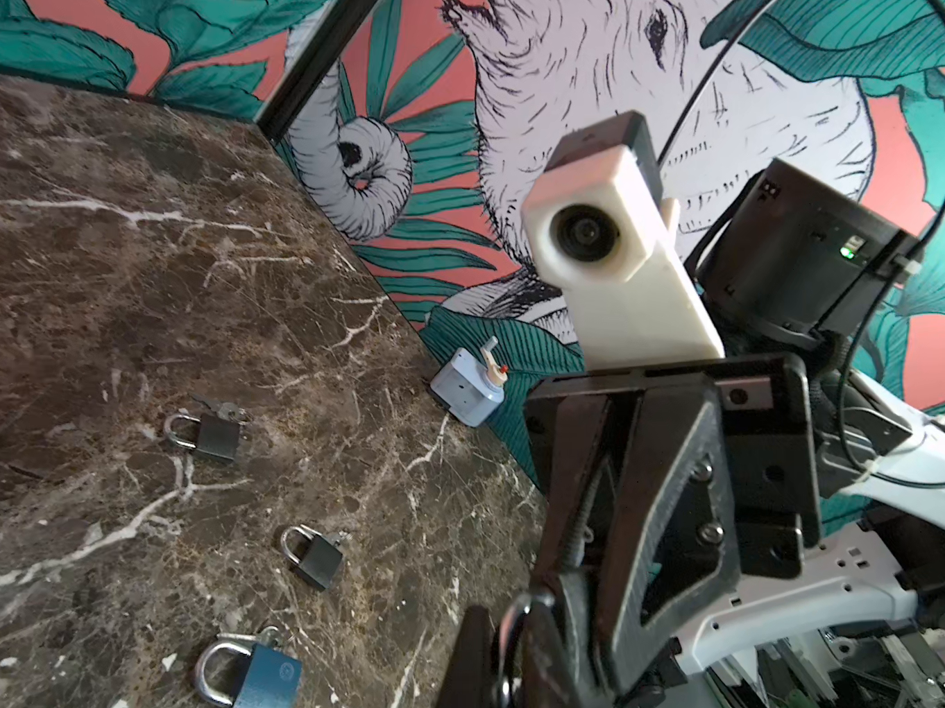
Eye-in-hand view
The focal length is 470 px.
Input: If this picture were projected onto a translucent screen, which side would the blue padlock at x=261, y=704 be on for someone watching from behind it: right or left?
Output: right
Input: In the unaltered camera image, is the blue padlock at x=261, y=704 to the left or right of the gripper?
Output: left
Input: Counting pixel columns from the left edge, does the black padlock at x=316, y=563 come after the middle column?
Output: no
